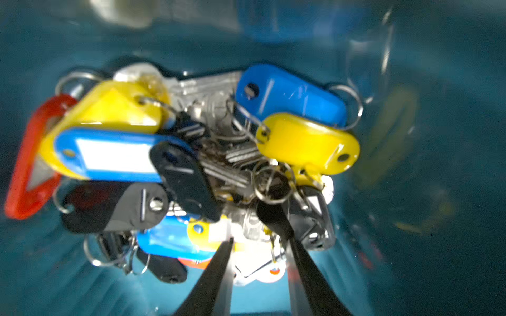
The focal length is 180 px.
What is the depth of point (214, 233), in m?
0.088
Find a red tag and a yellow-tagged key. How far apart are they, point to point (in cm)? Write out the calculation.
Red tag: at (55, 108), depth ≈ 6.7 cm
Yellow-tagged key: at (315, 147), depth ≈ 7.2 cm
Gap in the image plane ≈ 10.1 cm
Depth gap = 7.2 - 6.7 = 0.5 cm
Straight-line distance = sqrt(gap in the image plane^2 + depth gap^2) = sqrt(10.1^2 + 0.5^2) = 10.1 cm
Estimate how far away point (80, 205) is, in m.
0.082
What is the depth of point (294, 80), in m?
0.065
